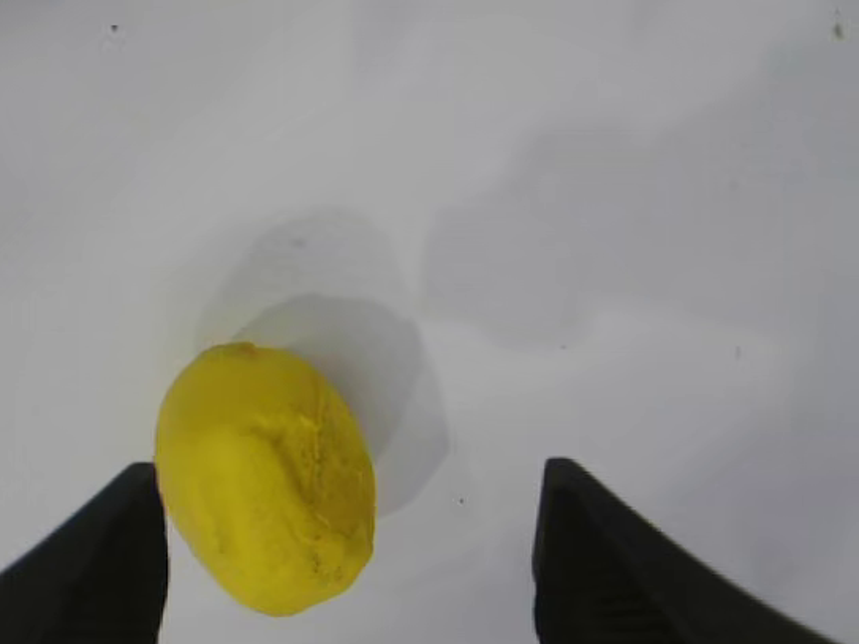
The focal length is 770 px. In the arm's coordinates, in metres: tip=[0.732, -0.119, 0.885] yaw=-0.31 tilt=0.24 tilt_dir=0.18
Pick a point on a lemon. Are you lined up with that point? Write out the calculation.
Lemon: pixel (263, 459)
Where the gripper would land: (276, 356)
Gap right in the picture ≈ -0.007 m
Gap up in the picture ≈ -0.018 m
Picture right, in the arm's axes = (cos(yaw), sin(yaw)) = (cos(-0.31), sin(-0.31)) = (0.952, -0.305)
Picture up, in the arm's axes = (-sin(yaw), cos(yaw)) = (0.305, 0.952)
Move = gap right * picture right + gap up * picture up = -0.007 * (0.952, -0.305) + (-0.018) * (0.305, 0.952) = (-0.012, -0.015) m
Target = tip + move = (0.732, -0.119) + (-0.012, -0.015) = (0.720, -0.134) m
Length of the move = sqrt((-0.012)^2 + (-0.015)^2) = 0.019 m
Lined up (within 0.02 m)? 0.019 < 0.02, so yes
